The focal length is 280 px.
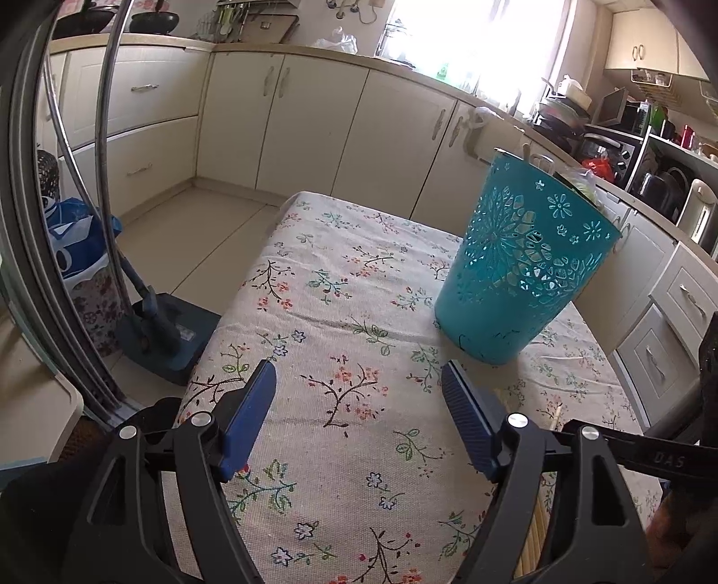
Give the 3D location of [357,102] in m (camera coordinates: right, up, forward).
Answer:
(0.003, 0.759, 0.918)

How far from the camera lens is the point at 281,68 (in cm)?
83.9

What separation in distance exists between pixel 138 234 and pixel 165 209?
0.23m

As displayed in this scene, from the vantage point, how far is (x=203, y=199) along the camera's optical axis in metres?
1.14

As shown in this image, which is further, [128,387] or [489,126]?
[489,126]

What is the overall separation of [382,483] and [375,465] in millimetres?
11

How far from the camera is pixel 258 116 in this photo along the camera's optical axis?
3.211 ft

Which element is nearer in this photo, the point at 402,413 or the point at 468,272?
the point at 402,413

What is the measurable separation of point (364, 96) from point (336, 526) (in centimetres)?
120.0

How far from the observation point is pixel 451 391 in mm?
102

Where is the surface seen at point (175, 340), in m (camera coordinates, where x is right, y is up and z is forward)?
(-0.396, -0.105, 0.502)

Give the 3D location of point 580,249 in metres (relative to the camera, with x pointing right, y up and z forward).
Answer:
(0.148, 0.029, 0.138)

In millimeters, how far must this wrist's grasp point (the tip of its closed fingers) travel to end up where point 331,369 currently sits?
46

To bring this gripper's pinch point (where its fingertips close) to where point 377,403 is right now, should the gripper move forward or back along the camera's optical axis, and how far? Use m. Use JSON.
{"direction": "forward", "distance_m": 0.030}

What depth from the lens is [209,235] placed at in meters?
0.95

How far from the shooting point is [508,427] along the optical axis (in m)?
0.07

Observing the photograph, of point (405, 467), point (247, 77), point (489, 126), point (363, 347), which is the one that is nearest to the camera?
point (405, 467)

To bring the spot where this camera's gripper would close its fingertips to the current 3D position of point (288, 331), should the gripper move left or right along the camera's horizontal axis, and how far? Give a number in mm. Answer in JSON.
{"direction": "left", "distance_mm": 47}

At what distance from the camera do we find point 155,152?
31.65 inches

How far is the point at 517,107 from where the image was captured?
3.868 feet

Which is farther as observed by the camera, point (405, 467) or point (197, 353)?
point (197, 353)

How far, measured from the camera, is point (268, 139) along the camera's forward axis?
1.05 m

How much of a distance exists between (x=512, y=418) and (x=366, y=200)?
47.20 inches

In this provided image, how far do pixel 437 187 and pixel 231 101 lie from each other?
3.324ft

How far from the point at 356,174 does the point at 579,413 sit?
113.8cm

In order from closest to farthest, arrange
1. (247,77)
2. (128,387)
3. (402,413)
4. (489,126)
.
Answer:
(402,413) → (128,387) → (489,126) → (247,77)

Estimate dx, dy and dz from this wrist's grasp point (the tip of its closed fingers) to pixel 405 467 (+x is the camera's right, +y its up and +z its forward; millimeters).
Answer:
(28, -64, 1)
